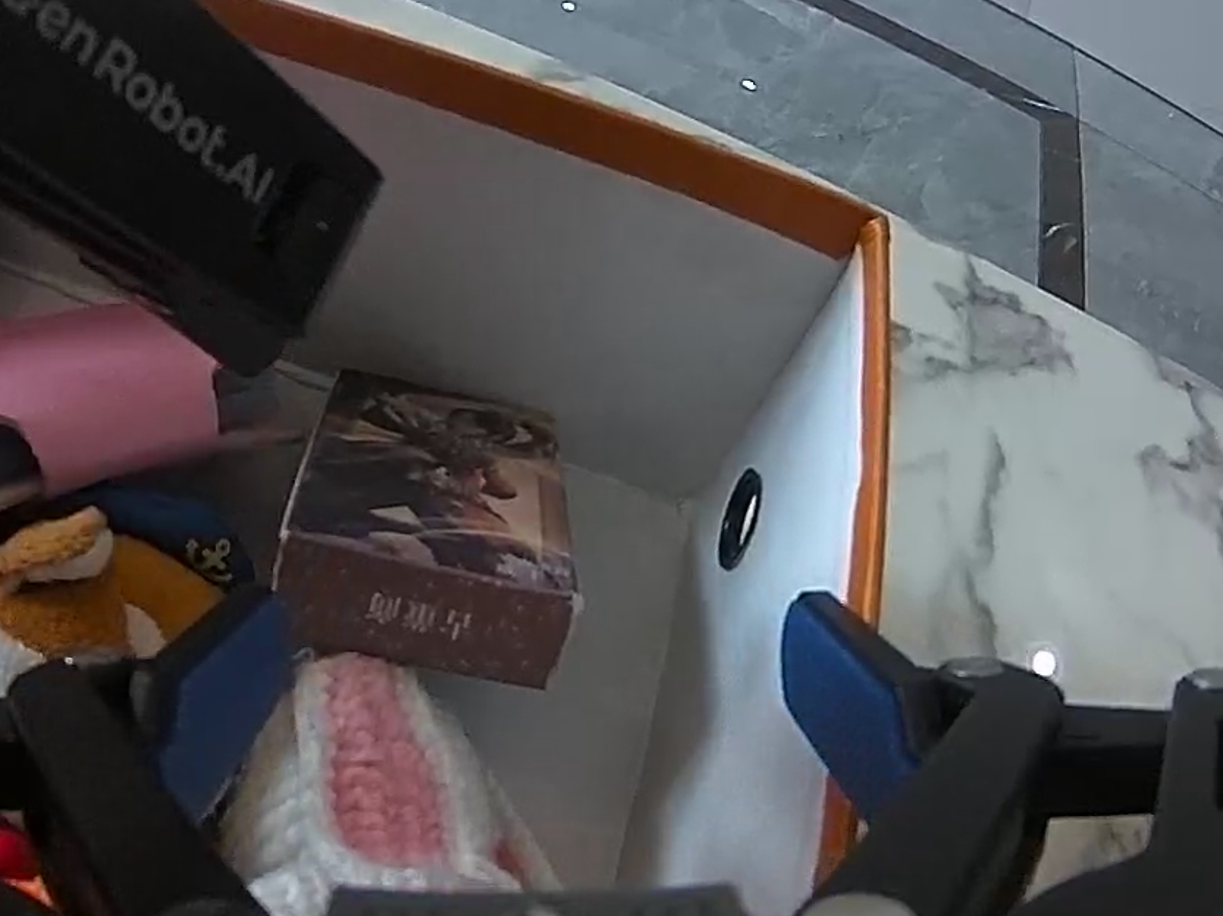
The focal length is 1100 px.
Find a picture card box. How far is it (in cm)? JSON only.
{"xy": [429, 535], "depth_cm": 20.3}
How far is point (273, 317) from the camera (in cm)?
10.2
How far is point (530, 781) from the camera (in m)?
0.236
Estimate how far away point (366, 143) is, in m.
0.218
